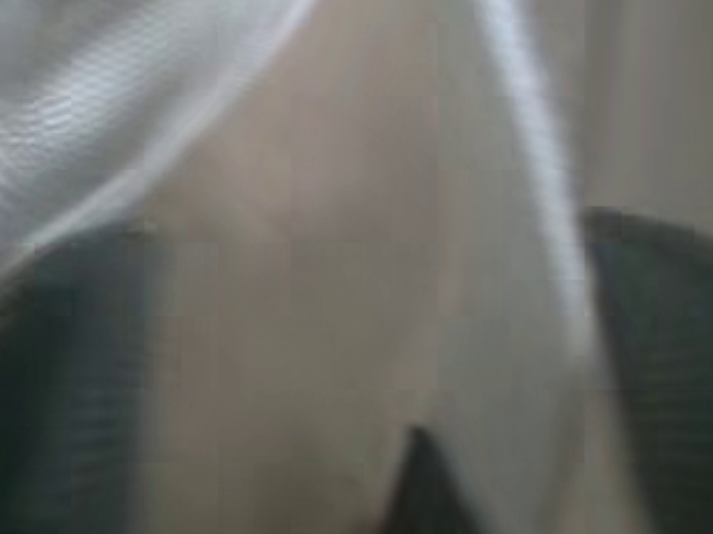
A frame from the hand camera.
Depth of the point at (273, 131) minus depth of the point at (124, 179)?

by 2.3cm

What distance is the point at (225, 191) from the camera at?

Estimated at 12.1cm.

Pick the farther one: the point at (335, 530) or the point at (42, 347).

The point at (335, 530) is farther.

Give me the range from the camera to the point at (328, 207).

It's 12.3cm away.

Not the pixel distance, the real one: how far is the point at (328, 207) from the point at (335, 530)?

It's about 4.2cm.

